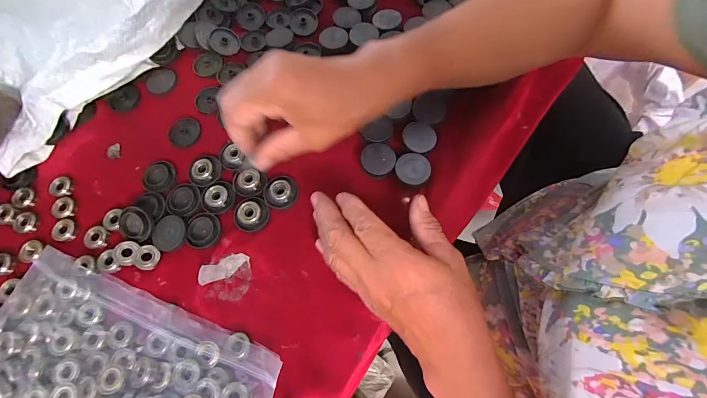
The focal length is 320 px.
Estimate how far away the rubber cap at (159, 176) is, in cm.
32.5
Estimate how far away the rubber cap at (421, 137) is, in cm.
31.2
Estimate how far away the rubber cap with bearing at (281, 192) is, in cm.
31.0
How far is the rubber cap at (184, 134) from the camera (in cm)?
34.3
